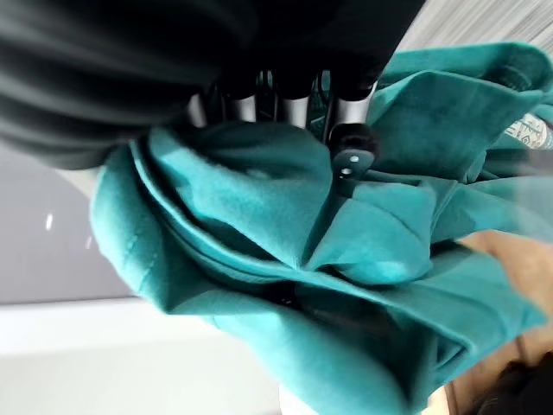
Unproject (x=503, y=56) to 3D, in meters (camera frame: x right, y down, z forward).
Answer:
(0.148, -0.102, 0.161)

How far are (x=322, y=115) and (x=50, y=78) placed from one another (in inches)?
3.08

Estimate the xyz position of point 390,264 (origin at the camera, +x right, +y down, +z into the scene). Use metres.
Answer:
(0.033, 0.013, 0.071)

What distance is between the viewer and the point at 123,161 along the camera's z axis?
70 millimetres

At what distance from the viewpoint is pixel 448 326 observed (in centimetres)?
7.4

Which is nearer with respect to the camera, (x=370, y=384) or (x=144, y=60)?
(x=144, y=60)

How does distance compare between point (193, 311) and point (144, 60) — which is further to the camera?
point (193, 311)

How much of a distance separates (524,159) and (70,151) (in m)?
0.252

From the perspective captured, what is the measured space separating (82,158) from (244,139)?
42 millimetres

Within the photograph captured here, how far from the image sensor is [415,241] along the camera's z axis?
0.072m

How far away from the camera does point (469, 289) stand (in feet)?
0.269

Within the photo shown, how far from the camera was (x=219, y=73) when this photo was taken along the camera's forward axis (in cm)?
6.1

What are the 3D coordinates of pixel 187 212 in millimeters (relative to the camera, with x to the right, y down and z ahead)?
(-22, -1, 71)

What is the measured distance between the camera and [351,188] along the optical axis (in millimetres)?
75

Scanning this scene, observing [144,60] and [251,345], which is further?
[251,345]

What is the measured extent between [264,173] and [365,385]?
6.5 centimetres

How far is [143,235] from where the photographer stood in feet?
0.230

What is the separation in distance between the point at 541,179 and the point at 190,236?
8.81 inches

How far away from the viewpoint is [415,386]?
0.244 ft

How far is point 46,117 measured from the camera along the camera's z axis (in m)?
0.051

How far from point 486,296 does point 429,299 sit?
22 mm

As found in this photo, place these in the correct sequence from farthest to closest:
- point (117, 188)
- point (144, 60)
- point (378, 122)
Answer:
point (378, 122)
point (117, 188)
point (144, 60)

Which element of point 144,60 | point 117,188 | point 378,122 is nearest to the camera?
point 144,60
